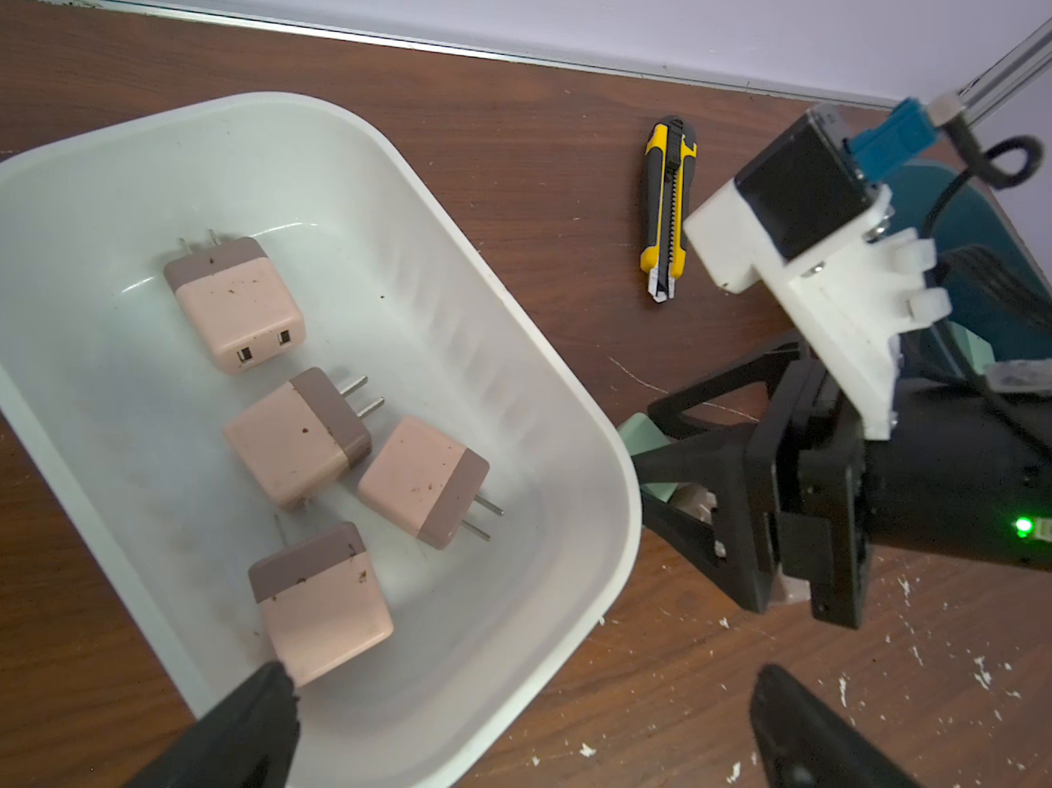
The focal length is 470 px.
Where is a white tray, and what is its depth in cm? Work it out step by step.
Location: (55, 240)
Edge pixels: (119, 125), (504, 729)
Span in pixels = √((504 − 119)² + (729 − 125)²) = 716 px
Actual span ≈ 24.7 cm
Depth = focal length × actual span / span in pixels = 470 × 24.7 / 716 = 16.2 cm
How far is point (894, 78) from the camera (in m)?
0.527
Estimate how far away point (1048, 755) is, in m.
0.294
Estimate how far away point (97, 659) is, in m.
0.173
